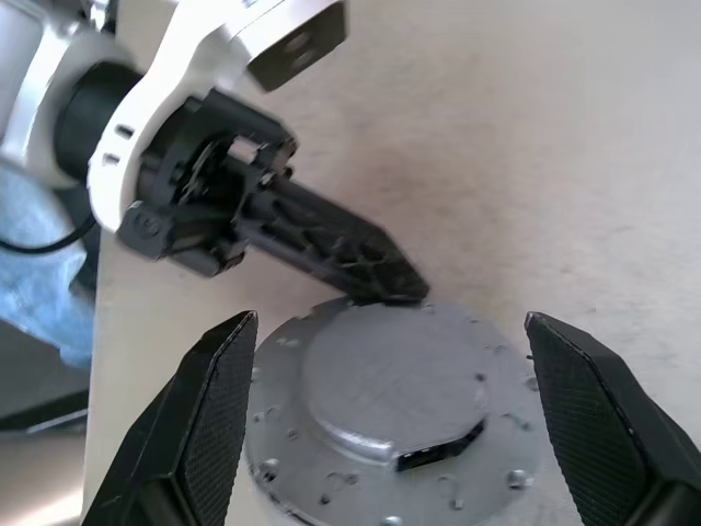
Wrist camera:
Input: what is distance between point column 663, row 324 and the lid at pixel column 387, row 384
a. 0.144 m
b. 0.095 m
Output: a. 0.144 m
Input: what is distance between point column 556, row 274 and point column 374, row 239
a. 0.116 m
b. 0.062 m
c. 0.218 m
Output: a. 0.116 m
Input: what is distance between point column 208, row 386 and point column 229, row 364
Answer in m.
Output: 0.010 m
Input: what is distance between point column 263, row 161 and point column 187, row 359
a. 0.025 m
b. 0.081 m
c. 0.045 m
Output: b. 0.081 m
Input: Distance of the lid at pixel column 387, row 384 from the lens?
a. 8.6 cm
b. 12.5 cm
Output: b. 12.5 cm
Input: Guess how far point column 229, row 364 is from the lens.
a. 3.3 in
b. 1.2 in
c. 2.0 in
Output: a. 3.3 in
